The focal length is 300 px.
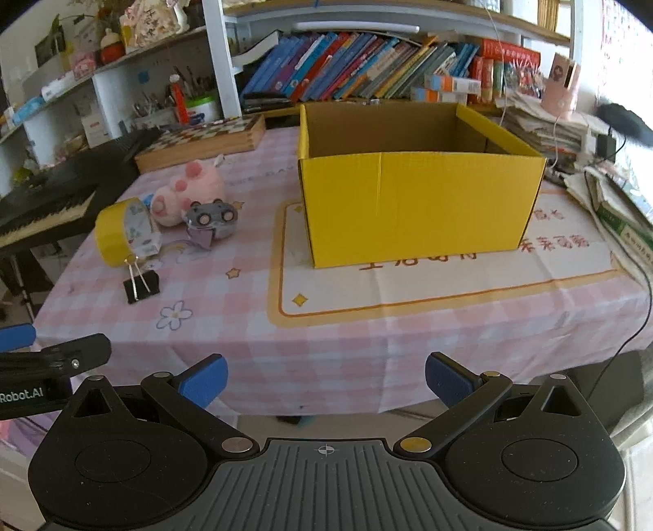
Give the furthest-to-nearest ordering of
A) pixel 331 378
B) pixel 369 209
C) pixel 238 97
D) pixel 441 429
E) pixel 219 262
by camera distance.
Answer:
pixel 238 97, pixel 219 262, pixel 331 378, pixel 369 209, pixel 441 429

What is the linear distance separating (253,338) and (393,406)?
195 mm

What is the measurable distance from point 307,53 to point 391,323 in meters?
0.709

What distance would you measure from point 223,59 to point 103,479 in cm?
76.5

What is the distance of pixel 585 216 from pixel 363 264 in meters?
0.392

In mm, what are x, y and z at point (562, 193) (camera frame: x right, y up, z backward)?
(412, 157, -404)

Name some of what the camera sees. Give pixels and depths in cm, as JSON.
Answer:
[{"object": "small grey toy car", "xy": [212, 219], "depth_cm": 32.2}, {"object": "open yellow cardboard box", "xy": [416, 208], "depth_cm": 26.7}, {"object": "black binder clip", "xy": [140, 286], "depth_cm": 29.4}, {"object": "pink plush toy", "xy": [187, 192], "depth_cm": 34.9}, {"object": "yellow tape roll", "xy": [112, 237], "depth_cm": 28.3}]

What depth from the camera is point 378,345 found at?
0.840ft

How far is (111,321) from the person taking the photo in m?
0.276

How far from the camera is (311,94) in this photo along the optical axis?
685mm

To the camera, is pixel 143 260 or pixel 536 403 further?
pixel 143 260

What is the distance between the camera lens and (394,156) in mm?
229

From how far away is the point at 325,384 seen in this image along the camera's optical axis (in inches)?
11.68

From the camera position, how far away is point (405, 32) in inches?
22.13

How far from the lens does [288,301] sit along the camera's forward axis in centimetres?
28.2

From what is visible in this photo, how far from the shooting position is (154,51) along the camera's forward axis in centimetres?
64.4

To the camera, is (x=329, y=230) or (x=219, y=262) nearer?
(x=329, y=230)

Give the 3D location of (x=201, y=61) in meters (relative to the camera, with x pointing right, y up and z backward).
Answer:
(-0.403, 0.702, -0.719)
